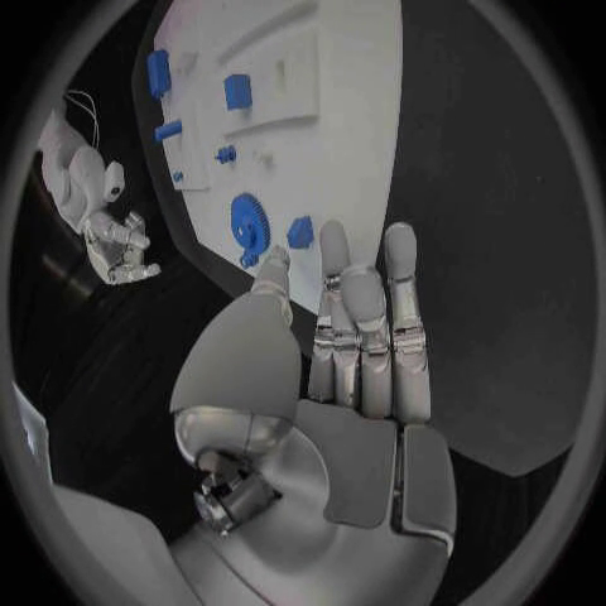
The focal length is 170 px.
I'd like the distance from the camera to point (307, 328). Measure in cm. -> 26.3 centimeters
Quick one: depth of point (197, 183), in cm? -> 20.5 centimeters
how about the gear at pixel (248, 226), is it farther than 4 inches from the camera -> yes
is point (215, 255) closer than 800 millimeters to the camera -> yes
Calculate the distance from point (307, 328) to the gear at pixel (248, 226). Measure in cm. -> 14.6 centimeters
